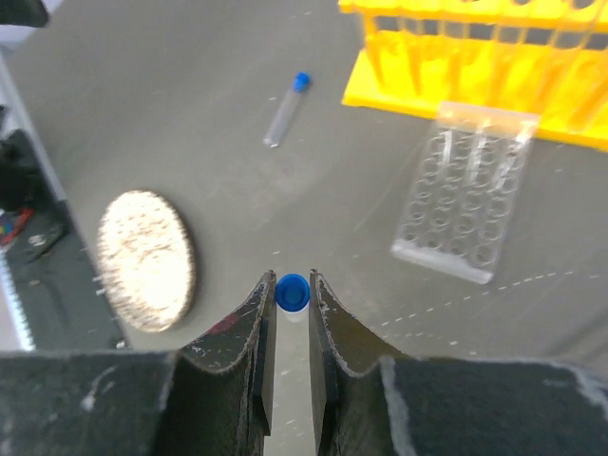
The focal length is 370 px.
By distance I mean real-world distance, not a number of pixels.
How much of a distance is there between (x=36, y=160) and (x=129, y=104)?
0.158m

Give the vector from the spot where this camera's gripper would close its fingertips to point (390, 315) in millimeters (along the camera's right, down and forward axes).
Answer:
(78, 52, 170)

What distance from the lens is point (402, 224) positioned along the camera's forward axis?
33.1cm

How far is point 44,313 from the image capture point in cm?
44.2

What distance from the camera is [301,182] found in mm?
372

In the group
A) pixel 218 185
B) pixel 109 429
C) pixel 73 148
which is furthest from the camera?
pixel 73 148

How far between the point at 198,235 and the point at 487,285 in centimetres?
28.3

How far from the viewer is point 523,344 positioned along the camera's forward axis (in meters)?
0.283

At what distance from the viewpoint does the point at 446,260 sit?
28.2 cm

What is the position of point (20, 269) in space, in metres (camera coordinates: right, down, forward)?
(-0.362, 0.049, 0.470)

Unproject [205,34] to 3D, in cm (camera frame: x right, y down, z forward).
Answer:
(-12.1, -24.2, 45.4)

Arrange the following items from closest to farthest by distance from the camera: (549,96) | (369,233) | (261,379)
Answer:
(261,379) < (549,96) < (369,233)

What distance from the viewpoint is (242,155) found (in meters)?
0.401

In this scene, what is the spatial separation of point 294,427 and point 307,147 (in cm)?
26.2

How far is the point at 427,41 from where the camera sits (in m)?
0.342

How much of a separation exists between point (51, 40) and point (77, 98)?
0.434 ft

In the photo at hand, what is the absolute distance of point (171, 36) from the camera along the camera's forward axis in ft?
1.551

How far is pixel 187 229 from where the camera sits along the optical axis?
40.4 cm

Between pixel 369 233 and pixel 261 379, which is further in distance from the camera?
pixel 369 233

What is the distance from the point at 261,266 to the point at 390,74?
0.723 ft

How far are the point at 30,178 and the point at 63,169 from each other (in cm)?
4.1

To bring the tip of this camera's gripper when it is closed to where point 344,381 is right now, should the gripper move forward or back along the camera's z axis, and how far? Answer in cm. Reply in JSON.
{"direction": "back", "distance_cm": 10.7}

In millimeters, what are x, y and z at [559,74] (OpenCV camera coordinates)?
(171, -105, 247)

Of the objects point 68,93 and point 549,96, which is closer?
point 549,96

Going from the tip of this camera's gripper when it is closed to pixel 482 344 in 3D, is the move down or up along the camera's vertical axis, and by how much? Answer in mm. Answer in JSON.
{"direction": "down", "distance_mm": 69}

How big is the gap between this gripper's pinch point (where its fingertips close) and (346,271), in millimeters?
196

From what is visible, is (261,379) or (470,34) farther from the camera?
(470,34)
